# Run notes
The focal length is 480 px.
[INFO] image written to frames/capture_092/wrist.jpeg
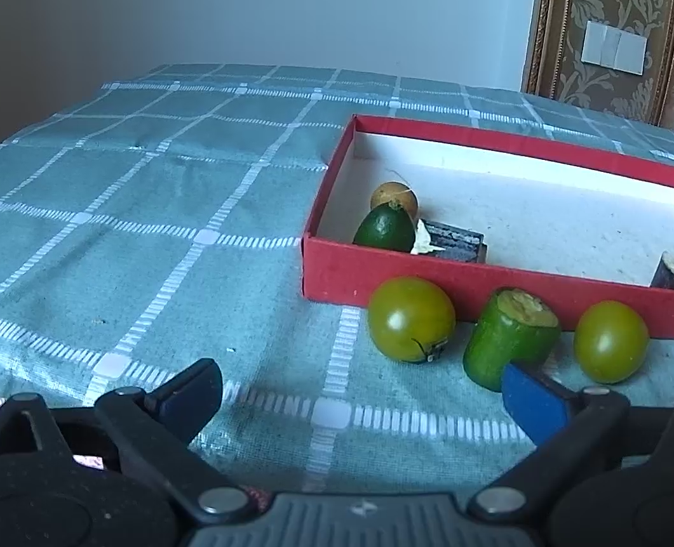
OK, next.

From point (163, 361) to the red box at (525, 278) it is 14.9 cm.
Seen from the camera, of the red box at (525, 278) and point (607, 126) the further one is point (607, 126).
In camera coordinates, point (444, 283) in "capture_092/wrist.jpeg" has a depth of 19.1 cm.
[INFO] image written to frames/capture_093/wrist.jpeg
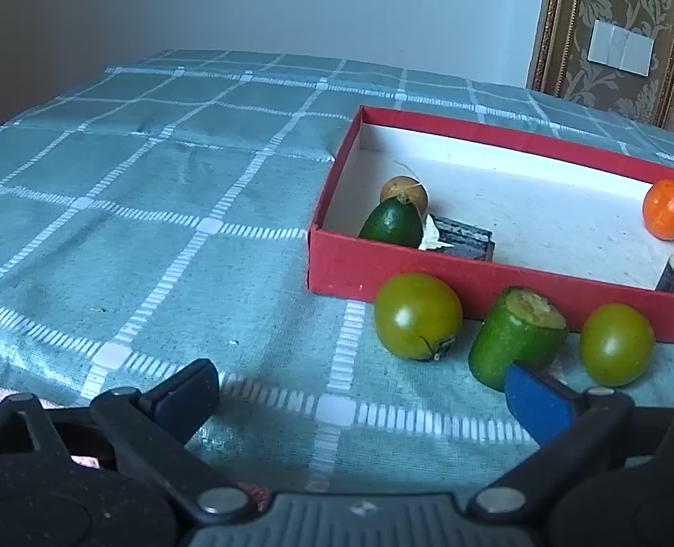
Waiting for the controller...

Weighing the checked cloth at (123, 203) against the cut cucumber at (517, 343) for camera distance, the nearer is the cut cucumber.
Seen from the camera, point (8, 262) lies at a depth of 20.2 cm.
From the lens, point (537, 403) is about 11.6 cm away.
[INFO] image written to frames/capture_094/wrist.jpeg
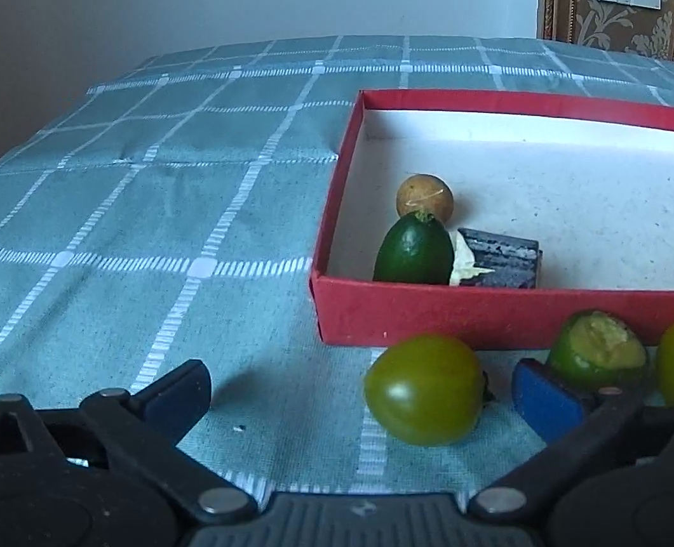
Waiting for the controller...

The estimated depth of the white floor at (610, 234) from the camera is 20.6 cm.
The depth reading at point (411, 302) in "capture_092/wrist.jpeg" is 17.4 cm.
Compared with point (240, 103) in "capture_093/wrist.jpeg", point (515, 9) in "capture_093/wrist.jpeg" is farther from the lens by 33.0 cm.
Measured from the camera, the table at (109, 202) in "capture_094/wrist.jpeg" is 26.9 cm away.
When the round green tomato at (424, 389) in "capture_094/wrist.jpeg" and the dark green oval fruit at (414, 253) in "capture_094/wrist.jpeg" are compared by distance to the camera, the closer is the round green tomato.
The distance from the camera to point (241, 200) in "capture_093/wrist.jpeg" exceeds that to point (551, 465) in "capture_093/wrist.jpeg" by 20.6 cm.
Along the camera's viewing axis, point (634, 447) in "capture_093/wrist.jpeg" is 8.4 cm out.
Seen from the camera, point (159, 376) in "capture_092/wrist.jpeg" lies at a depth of 16.9 cm.
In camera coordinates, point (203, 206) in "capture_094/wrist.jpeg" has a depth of 25.6 cm.
